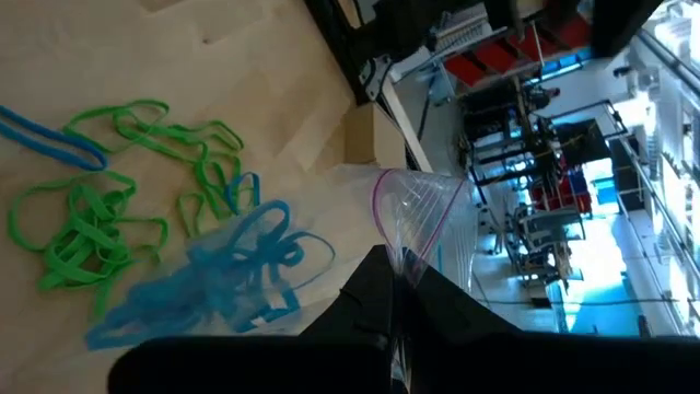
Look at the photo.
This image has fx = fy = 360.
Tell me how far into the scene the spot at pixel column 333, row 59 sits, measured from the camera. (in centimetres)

57.1

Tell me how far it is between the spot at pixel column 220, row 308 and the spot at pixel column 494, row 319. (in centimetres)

25.6

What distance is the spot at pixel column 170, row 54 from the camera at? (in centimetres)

30.9

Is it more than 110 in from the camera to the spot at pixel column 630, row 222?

yes

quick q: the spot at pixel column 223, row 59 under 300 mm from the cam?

no

